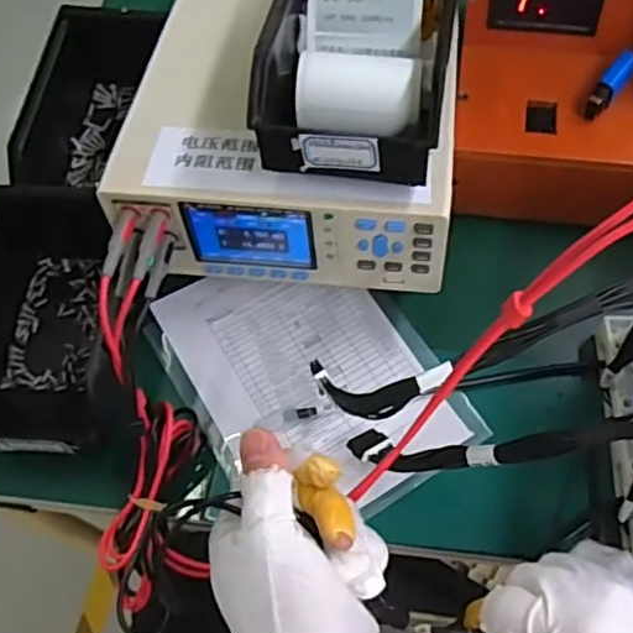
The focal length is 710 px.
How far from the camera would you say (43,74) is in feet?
1.890

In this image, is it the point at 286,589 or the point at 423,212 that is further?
the point at 423,212

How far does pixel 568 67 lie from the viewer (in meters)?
0.505

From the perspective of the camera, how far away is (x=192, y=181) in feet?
1.439

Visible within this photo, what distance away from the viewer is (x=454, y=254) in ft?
1.830

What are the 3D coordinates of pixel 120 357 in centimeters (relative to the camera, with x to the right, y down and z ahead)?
(-11.8, 2.5, 44.2)

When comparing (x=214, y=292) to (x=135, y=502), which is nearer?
(x=135, y=502)

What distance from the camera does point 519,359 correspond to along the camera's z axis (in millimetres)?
508

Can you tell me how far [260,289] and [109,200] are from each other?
0.137 metres

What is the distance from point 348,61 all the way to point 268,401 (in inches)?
9.19

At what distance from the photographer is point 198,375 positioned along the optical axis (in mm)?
517

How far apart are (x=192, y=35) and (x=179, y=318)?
0.669ft

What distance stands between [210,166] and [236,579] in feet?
0.805

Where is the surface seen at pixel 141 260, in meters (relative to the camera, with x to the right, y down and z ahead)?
(-0.104, -0.034, 0.436)

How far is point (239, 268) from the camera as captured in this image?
1.585 ft

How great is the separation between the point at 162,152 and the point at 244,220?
67mm

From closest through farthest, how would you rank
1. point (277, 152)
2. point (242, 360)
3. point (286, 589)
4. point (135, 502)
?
point (286, 589), point (277, 152), point (135, 502), point (242, 360)

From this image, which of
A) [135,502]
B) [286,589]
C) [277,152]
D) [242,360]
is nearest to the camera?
[286,589]

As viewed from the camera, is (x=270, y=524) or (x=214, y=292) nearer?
(x=270, y=524)

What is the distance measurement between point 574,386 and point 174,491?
28.4 cm

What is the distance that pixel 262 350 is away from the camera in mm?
522

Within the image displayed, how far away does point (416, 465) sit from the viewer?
17.13 inches

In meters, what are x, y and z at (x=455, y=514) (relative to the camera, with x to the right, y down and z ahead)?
(0.093, 0.132, 0.463)
